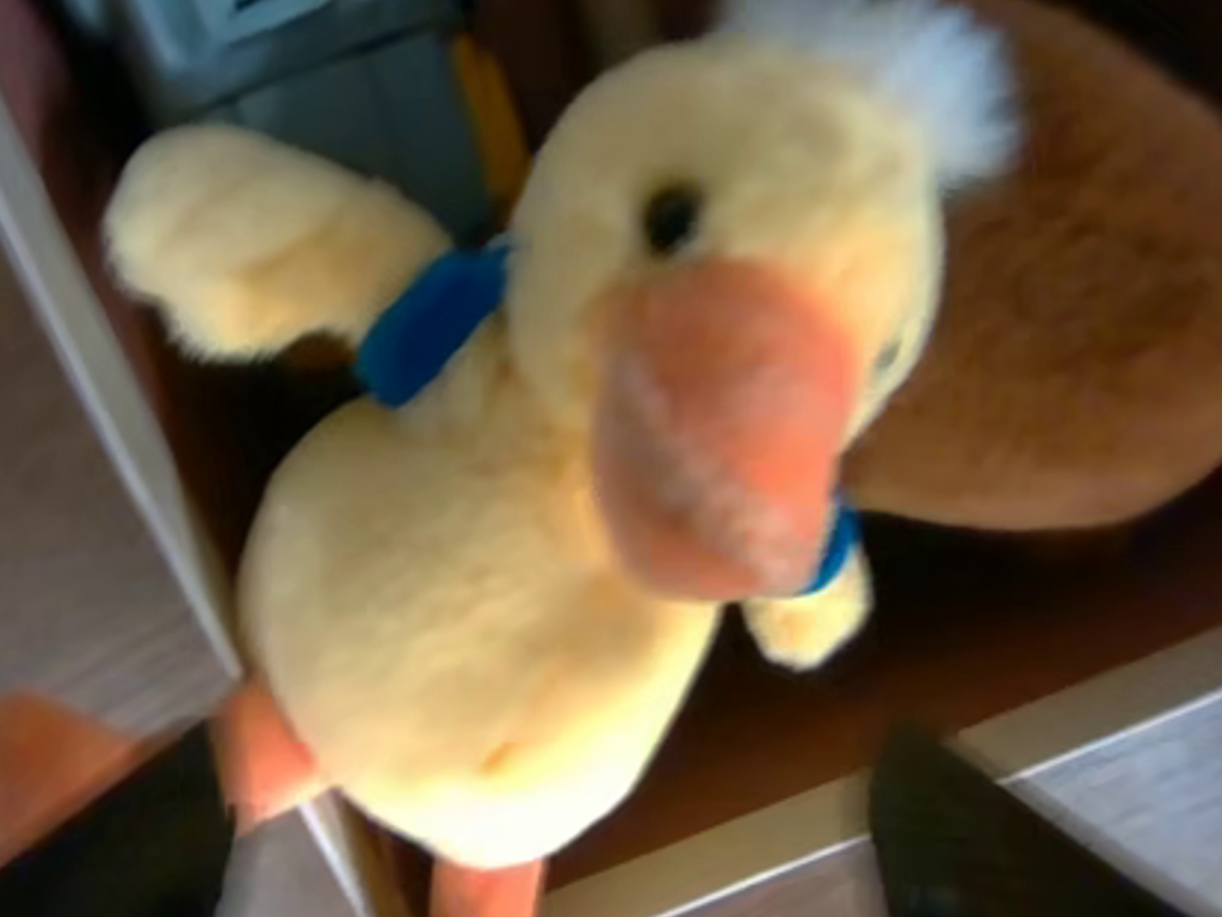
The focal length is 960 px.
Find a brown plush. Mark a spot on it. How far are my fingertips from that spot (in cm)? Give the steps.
Where the fingertips would meet: pixel (550, 765), depth ~ 9.5 cm
Brown plush: pixel (1093, 388), depth ~ 13.3 cm
Ahead = object depth - fingertip depth = 13.3 - 9.5 = 3.8 cm
Right of the fingertips ~ 7.5 cm
Down from the fingertips ~ -3.9 cm
Distance = sqrt(ahead**2 + right**2 + down**2) = sqrt(3.8**2 + 7.5**2 + (-3.9)**2) = 9.3 cm
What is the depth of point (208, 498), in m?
0.134
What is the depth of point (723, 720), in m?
0.173
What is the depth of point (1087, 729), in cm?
14.5
